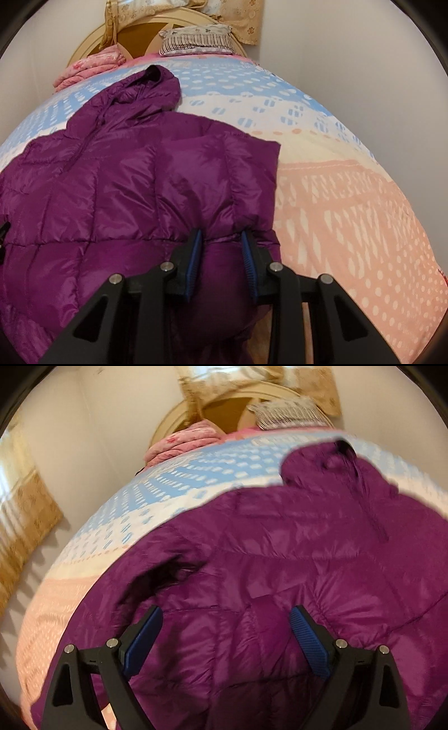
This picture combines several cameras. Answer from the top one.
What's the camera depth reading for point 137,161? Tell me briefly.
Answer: The range from the camera to point 137,161 is 13.1 centimeters.
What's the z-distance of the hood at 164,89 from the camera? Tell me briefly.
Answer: Looking through the camera, the hood at 164,89 is about 28.0 centimeters away.
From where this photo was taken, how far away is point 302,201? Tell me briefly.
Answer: The depth of point 302,201 is 15.9 centimeters.
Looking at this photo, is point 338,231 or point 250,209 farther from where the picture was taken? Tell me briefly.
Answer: Measured from the camera, the farther of point 338,231 and point 250,209 is point 338,231.
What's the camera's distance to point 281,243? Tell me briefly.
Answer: Point 281,243 sits 13.0 centimeters from the camera.
